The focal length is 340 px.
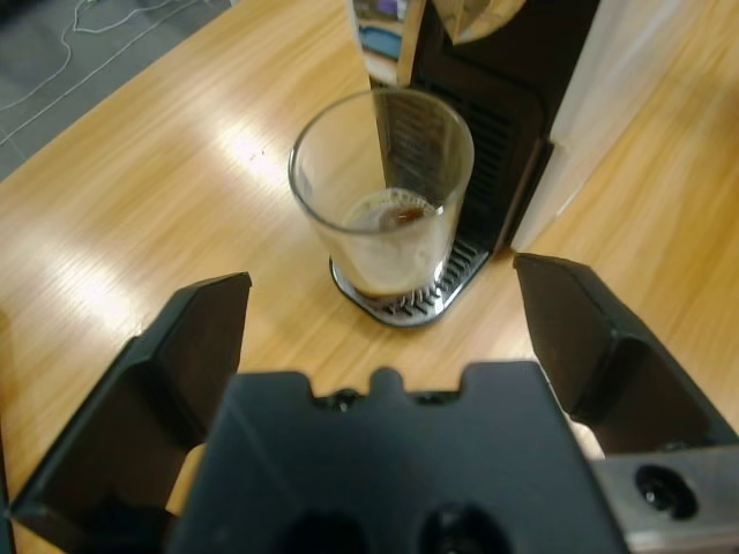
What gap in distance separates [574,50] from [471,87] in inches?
1.45

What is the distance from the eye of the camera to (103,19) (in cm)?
195.5

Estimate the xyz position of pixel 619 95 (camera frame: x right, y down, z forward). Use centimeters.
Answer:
(10.4, -8.7, 14.5)

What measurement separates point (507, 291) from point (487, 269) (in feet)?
0.06

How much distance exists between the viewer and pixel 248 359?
220 mm

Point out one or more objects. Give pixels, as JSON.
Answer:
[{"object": "clear glass", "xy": [383, 191]}]

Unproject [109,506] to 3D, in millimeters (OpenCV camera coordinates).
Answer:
(-48, 37, 61)

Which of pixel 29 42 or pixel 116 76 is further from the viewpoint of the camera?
pixel 29 42

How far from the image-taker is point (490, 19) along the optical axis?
0.306 feet

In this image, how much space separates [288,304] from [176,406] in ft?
0.51

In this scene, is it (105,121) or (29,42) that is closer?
(105,121)

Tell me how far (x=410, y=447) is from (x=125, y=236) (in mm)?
309

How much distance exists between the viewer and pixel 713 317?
19.7cm

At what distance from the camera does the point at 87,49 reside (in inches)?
72.93

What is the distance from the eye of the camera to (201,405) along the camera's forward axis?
8.5 cm

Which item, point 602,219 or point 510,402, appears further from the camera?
point 602,219

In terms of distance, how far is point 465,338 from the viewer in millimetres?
210

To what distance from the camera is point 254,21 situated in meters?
0.36
